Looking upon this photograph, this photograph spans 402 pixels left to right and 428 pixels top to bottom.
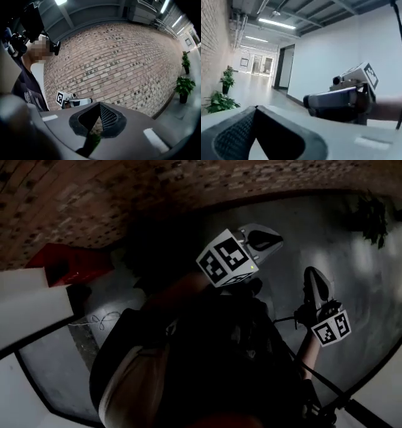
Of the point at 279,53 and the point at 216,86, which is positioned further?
the point at 279,53

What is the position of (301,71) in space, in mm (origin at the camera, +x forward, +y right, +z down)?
(4196, 19, -288)

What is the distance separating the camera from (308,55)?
4.021 metres

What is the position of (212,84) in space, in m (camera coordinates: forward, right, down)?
(2.209, -2.159, 0.222)

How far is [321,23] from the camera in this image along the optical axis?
3501 mm

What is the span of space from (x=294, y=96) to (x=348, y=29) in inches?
111.09

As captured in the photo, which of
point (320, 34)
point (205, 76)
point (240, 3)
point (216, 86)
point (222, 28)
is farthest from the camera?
point (320, 34)

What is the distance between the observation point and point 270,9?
270.8 cm

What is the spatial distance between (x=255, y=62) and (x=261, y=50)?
458 mm

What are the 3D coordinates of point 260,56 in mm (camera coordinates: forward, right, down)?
(3517, -1333, -771)

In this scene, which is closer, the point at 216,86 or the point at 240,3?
the point at 240,3

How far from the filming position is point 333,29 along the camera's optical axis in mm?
3289

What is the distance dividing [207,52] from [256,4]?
1520 millimetres

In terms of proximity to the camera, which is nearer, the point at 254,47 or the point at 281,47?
the point at 254,47

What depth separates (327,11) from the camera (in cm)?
286.2

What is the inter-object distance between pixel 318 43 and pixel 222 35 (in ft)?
9.863

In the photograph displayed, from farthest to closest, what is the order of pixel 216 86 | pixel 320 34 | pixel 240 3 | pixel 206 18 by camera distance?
pixel 320 34 → pixel 216 86 → pixel 240 3 → pixel 206 18

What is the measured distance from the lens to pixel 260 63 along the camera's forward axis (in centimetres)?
355.7

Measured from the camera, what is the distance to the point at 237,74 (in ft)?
10.589

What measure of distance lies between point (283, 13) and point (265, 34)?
3.230 feet

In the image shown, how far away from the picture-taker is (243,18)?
235.3 centimetres

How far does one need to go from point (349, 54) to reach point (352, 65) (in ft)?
0.944

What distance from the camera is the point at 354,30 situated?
2.763m
